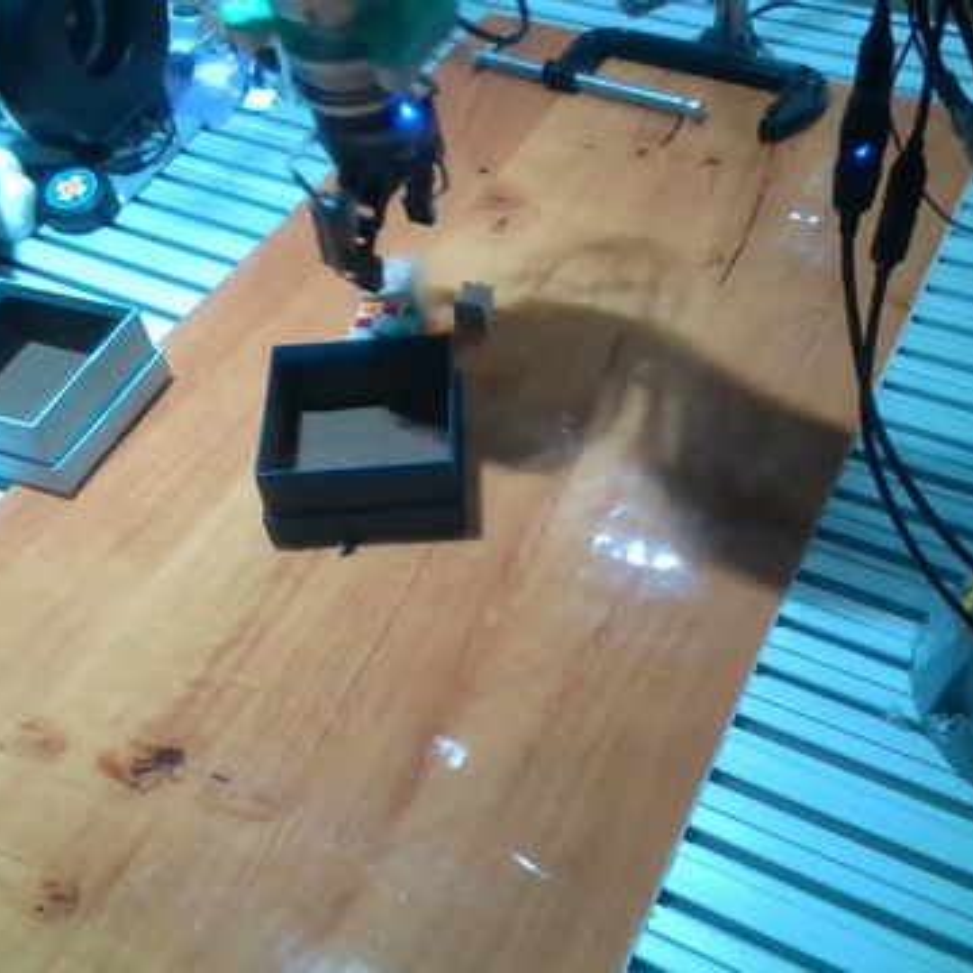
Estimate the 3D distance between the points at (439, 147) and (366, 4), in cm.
20.3
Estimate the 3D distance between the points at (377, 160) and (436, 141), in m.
0.10
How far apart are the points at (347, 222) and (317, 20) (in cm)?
15.2
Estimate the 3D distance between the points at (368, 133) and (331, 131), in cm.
2.9
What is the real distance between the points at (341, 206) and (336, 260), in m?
0.05
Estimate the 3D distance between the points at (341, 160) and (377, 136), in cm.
3.7
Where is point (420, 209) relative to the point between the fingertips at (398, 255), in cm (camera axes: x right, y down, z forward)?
1.7, -3.9, 0.9
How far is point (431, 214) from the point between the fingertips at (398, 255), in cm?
4.3
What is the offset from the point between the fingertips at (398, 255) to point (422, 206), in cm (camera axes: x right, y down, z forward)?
1.9, -4.0, 0.5
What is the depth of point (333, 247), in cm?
92.5
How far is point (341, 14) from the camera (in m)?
0.78
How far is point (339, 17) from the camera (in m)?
0.78
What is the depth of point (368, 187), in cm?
90.5
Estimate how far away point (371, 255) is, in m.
0.94
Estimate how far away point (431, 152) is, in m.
0.99
